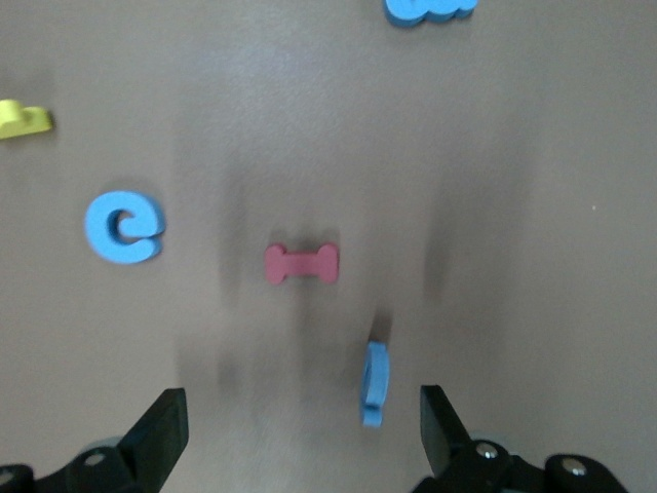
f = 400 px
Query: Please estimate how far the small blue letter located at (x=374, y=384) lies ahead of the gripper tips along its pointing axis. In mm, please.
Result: Around 6 mm.
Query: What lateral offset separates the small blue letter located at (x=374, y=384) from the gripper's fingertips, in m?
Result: Right 0.029 m.
